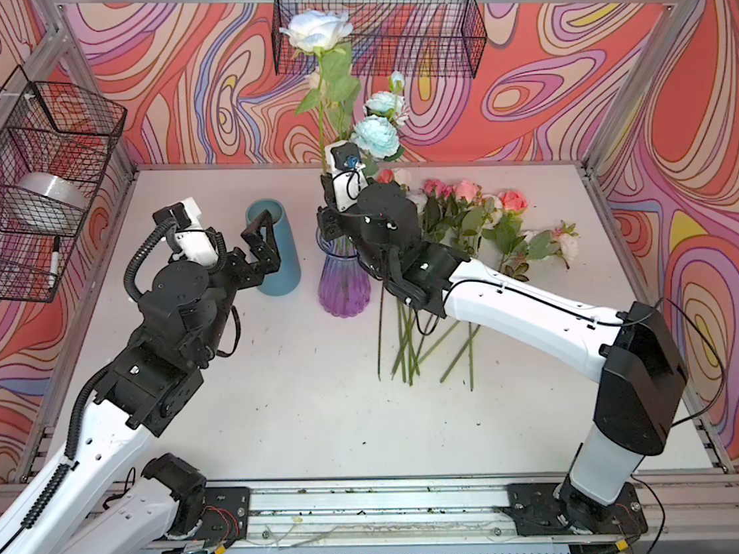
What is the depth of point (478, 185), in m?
1.14
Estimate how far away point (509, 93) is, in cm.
113.2
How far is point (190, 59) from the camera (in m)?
1.05
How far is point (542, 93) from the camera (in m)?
1.14
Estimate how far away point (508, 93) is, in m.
1.13
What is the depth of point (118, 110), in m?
0.87
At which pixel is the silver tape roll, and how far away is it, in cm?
(67, 191), 74.9 cm
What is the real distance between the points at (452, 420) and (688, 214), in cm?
60.3
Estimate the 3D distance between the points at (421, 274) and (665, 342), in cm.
25.2
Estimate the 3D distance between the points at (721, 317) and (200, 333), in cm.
88.9
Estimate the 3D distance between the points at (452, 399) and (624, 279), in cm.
47.9
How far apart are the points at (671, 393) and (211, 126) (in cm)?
102.6
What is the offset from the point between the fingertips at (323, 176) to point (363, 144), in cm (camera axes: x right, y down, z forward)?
6.2, -5.0, -1.3
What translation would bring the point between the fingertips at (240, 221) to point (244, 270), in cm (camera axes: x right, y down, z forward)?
2.3, 5.9, -8.7
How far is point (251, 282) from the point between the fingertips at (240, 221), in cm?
10.9
